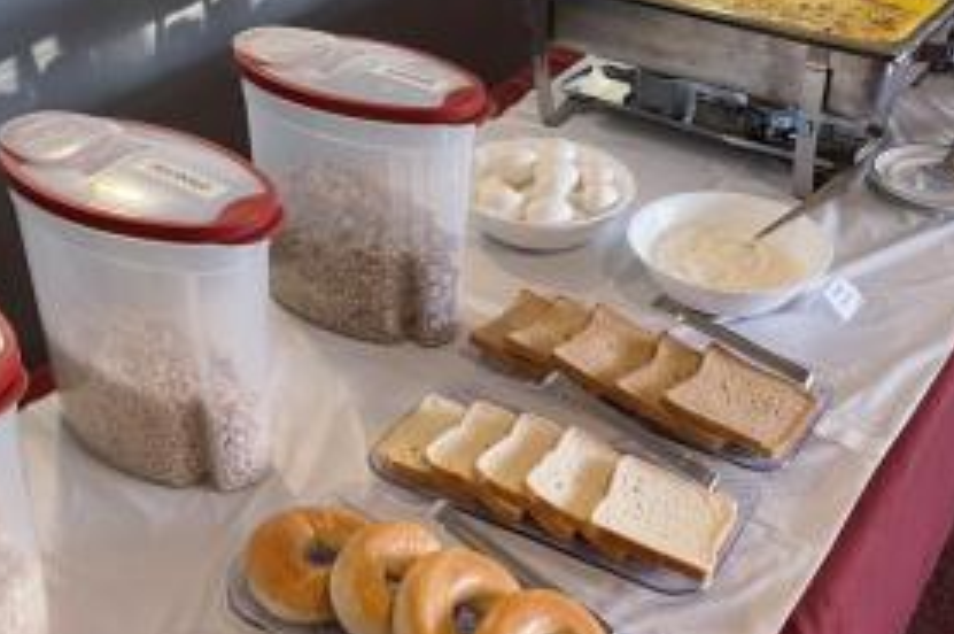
### Camera-to-red container lid at pixel column 136, row 180 range?
Approx. 121 cm.

### how big is the cereal container with oats at pixel column 149, row 291 lengthwise
Approx. 29 cm.

### What's nearer the camera in this picture, the cereal container with oats at pixel column 149, row 291 or the white bowl at pixel column 735, row 225?
The cereal container with oats.

### What is the Euclidean distance between the red container lid at pixel column 136, row 180 and the cereal container with oats at pixel column 149, row 291?
Approx. 8 cm.

### The white bowl at pixel column 735, row 225: how long?
Approx. 20 cm.

